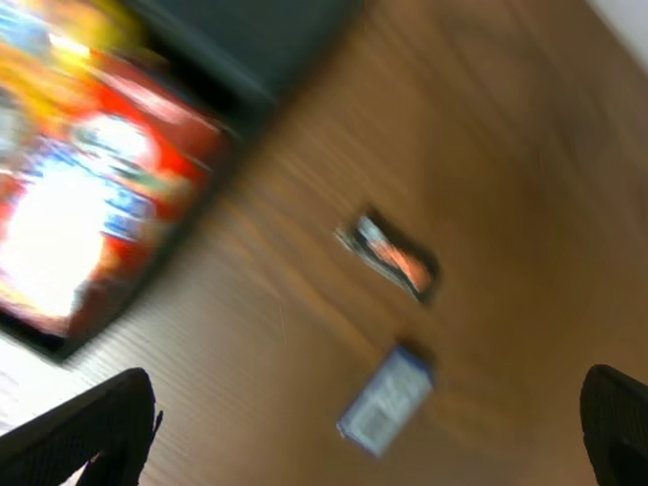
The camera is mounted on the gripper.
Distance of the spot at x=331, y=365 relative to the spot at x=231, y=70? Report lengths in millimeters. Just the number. 223
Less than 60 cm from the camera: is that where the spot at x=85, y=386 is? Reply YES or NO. YES
